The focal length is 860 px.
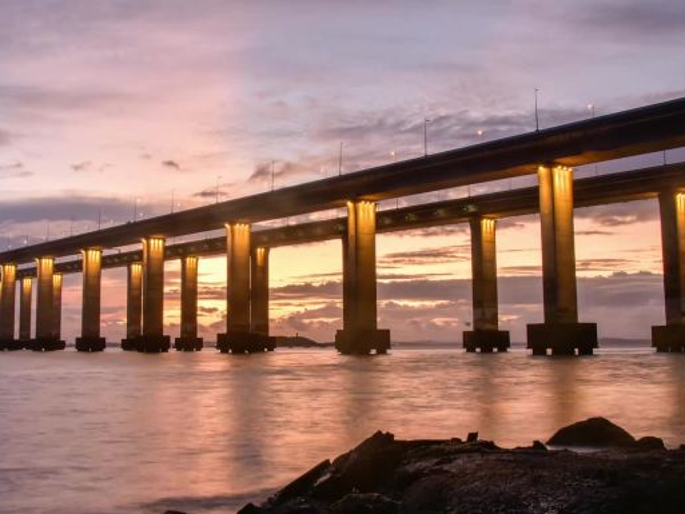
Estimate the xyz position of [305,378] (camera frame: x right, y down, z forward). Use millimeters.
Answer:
(-1947, 6312, 44395)

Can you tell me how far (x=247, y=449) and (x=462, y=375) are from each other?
101ft

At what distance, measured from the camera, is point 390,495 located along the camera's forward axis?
10269 mm

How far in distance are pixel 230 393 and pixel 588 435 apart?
2045 cm

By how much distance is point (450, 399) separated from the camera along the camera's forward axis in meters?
28.1

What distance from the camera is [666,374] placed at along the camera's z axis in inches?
1743

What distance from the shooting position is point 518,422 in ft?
66.6

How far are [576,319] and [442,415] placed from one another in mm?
54000

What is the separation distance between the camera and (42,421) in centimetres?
2250

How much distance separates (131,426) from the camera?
2083cm

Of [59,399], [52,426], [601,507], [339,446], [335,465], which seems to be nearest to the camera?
[601,507]

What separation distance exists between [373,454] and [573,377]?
31744 millimetres

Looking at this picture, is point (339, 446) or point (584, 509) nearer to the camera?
point (584, 509)

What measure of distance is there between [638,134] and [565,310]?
15821 millimetres

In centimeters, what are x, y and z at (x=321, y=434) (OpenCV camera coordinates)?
(-47, 387, 1862)

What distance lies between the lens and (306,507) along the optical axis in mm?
9289

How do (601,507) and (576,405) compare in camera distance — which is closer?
(601,507)

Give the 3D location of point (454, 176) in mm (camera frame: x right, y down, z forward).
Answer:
(10230, -7322, 78701)

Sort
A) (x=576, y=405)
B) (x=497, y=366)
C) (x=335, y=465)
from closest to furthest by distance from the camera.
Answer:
(x=335, y=465) → (x=576, y=405) → (x=497, y=366)

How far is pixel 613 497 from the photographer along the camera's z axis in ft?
28.8

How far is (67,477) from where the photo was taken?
13.4 m

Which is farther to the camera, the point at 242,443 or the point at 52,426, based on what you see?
the point at 52,426

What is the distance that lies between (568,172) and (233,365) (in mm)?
32897
